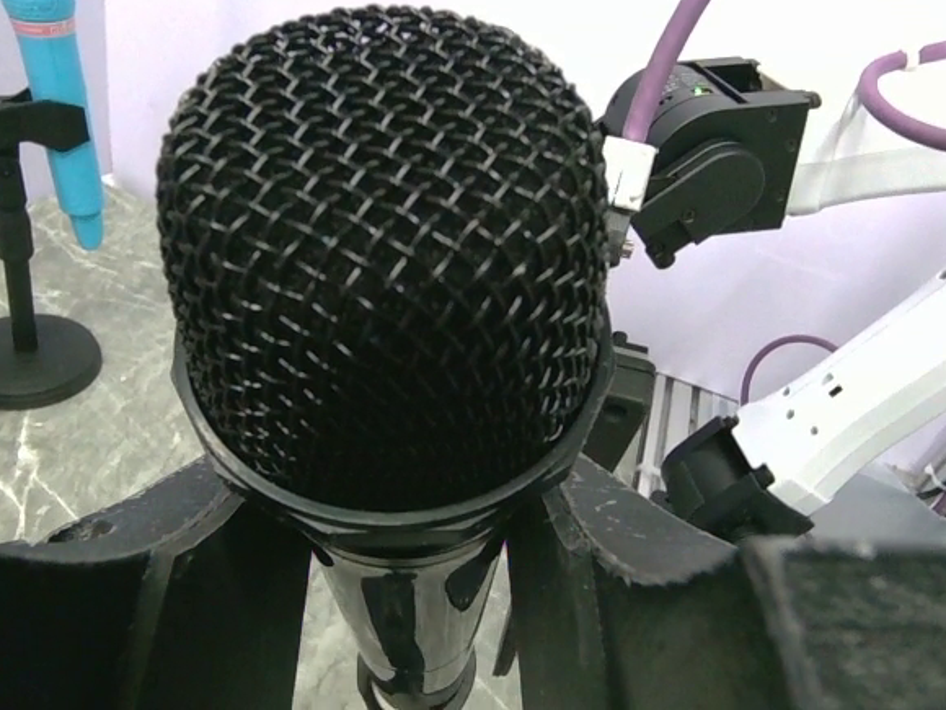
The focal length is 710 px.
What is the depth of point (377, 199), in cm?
6.0
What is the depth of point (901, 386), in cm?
39.1
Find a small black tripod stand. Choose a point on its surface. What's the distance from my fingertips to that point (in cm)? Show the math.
Where the fingertips would meet: pixel (416, 405), depth ≈ 14.9 cm
Small black tripod stand: pixel (26, 359), depth ≈ 56.7 cm
Ahead = object depth − fingertip depth = 56.7 − 14.9 = 41.8 cm
Right of the fingertips ≈ -33.3 cm
Down from the fingertips ≈ 1.3 cm
Straight-line distance = √(ahead² + right² + down²) = √(41.8² + (-33.3)² + 1.3²) = 53.5 cm
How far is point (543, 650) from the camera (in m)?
0.095
